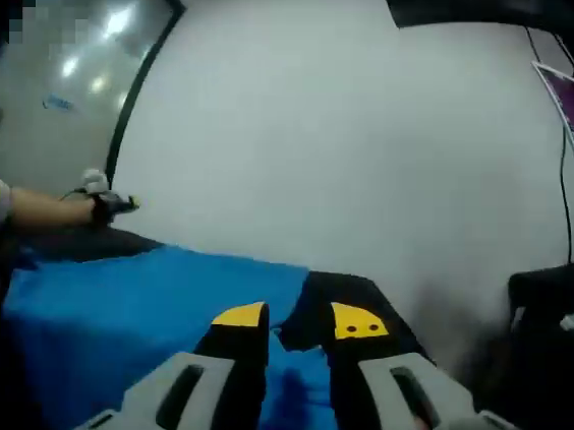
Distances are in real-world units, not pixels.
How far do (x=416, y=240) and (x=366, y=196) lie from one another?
23.1cm

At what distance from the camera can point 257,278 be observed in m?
0.503

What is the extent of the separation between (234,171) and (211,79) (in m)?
0.473

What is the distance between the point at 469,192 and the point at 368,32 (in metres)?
0.823

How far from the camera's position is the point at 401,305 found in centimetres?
62.9

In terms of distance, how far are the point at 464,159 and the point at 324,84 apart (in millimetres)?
608

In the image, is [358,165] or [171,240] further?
[171,240]

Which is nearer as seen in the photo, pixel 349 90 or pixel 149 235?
pixel 349 90

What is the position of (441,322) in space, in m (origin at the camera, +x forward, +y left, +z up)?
(0.594, -0.580, -0.427)

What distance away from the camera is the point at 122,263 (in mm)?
391

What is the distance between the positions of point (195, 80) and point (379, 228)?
3.280ft

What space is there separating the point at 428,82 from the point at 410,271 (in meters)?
0.750

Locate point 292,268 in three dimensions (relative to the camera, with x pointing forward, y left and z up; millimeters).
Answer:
(609, -15, -156)

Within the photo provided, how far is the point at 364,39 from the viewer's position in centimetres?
66.5

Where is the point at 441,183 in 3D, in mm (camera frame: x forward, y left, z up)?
(607, -535, 105)

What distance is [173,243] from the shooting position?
0.787m

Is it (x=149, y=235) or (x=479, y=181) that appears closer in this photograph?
(x=479, y=181)

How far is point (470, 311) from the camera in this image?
56.4 cm

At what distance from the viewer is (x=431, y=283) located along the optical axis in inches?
24.00

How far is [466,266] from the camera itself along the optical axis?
0.579m

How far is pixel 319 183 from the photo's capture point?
68.8 cm
